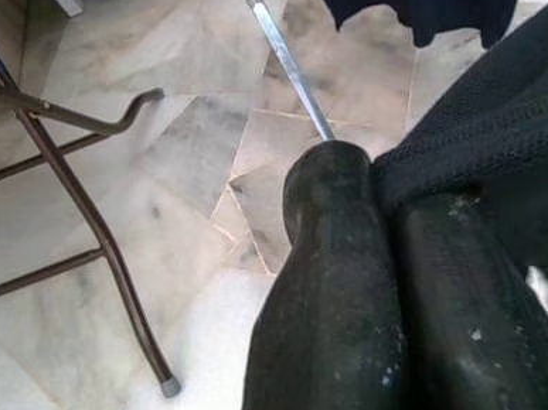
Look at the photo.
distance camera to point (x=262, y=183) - 102 cm.
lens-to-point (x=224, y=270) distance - 95 cm.
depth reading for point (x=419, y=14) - 86 cm.
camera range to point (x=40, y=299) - 105 cm.
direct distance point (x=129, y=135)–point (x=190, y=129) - 14 cm.
